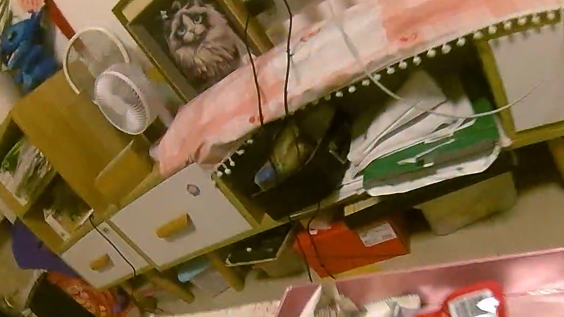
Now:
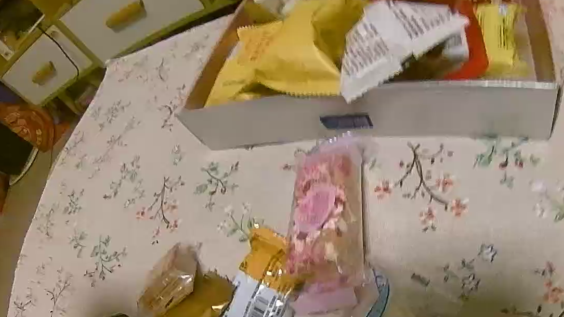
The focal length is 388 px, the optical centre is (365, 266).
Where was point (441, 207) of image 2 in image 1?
out of view
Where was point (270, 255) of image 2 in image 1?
out of view
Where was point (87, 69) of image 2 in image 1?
[144, 268]
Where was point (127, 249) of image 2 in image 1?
out of view
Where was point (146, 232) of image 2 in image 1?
out of view
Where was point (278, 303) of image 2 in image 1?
out of view
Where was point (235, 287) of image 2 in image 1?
out of view
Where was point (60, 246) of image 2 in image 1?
out of view
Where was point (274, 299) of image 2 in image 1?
out of view
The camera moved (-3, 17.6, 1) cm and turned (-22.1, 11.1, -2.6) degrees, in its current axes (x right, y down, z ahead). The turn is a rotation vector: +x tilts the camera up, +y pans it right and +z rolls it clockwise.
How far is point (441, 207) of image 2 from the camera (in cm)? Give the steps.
Match in image 1: out of view, so can't triangulate
Depth by eye ≈ 21.1 cm
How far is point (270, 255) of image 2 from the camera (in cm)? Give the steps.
Match in image 1: out of view, so can't triangulate
Depth by eye ≈ 21.7 cm
